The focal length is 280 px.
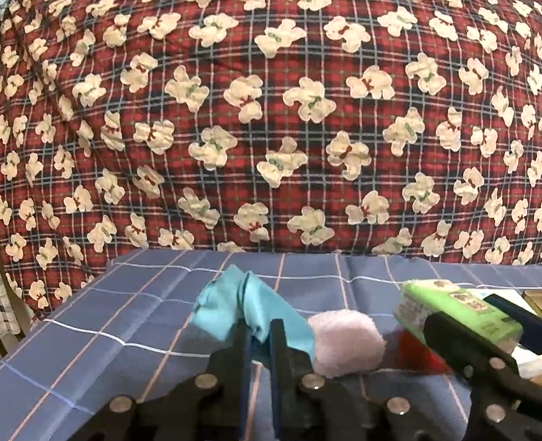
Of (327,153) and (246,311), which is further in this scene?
(327,153)

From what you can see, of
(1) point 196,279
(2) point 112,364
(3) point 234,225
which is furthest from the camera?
(3) point 234,225

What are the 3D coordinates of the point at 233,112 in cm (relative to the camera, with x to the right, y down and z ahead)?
(-5.4, -16.4, 39.3)

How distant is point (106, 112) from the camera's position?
1.299ft

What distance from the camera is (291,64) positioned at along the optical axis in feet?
1.212

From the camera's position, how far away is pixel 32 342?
0.197 meters

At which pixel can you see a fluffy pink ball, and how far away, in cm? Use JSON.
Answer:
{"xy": [347, 349], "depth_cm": 19.8}

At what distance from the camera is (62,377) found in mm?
165

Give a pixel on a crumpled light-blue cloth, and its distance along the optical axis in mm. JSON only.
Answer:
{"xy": [239, 306], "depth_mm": 112}

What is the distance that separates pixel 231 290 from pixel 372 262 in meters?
0.368

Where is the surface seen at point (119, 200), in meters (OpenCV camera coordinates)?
(-0.297, -0.047, 0.484)

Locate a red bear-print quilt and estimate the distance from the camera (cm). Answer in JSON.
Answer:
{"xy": [291, 108], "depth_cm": 38.6}

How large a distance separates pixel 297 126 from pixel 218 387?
38.2cm

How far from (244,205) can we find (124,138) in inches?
9.46

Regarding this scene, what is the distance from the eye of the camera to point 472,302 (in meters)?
0.113

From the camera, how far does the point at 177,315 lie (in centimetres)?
28.6

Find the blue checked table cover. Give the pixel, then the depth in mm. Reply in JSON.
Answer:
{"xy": [65, 356], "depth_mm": 192}

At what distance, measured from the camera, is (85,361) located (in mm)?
192

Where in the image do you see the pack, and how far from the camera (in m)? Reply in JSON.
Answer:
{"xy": [455, 315], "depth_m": 0.101}

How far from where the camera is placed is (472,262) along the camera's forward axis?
0.448 m

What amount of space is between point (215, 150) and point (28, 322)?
73.9 cm

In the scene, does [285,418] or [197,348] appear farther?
[197,348]
